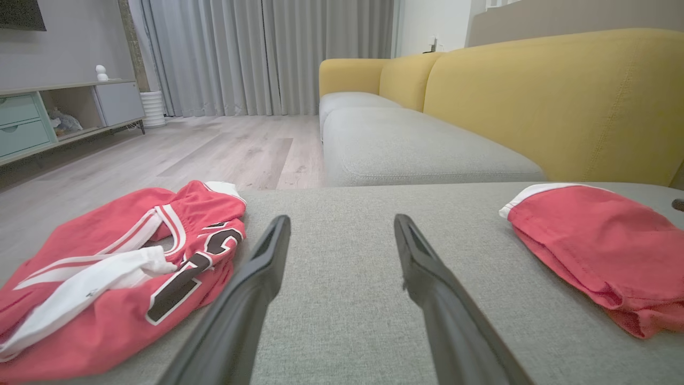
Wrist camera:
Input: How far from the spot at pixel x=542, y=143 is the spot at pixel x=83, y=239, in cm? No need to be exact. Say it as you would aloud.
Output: one hundred one centimetres
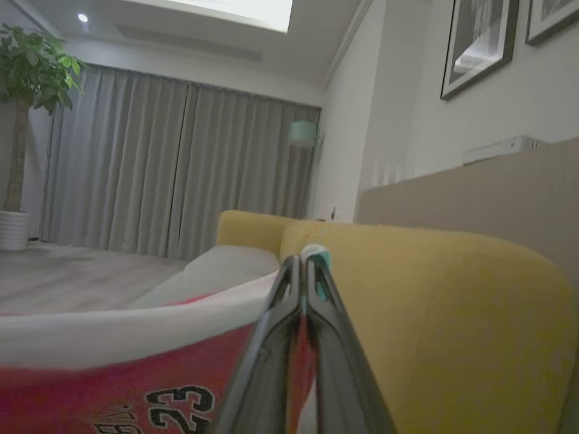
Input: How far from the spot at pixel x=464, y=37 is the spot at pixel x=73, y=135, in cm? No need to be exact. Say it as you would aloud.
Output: three hundred eighty-one centimetres
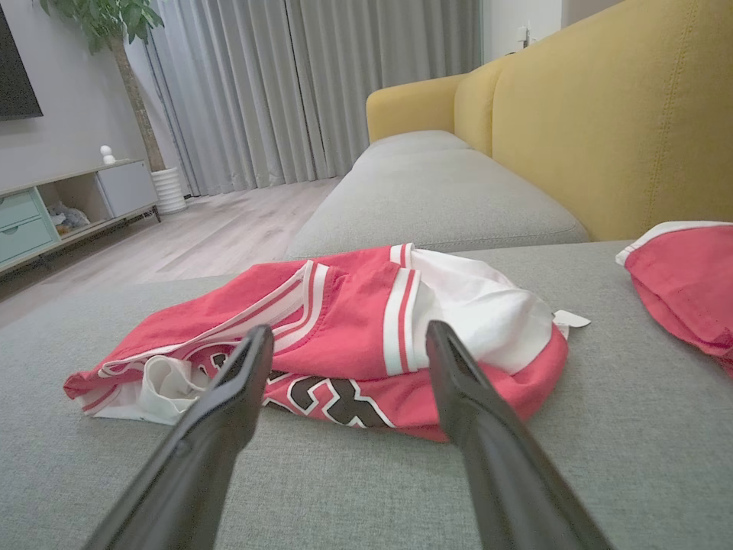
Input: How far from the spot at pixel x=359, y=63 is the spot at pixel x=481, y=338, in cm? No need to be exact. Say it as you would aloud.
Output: three hundred seventy-five centimetres
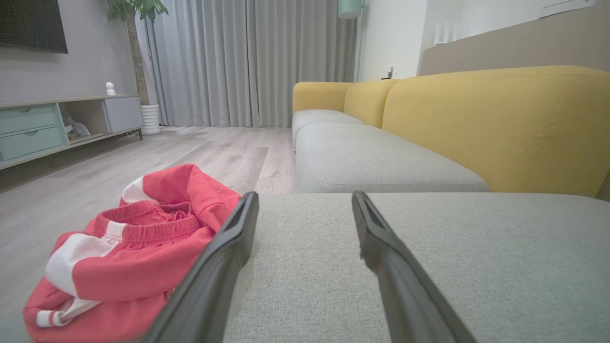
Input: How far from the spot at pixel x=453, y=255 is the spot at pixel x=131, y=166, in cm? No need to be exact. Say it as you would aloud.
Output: two hundred sixteen centimetres
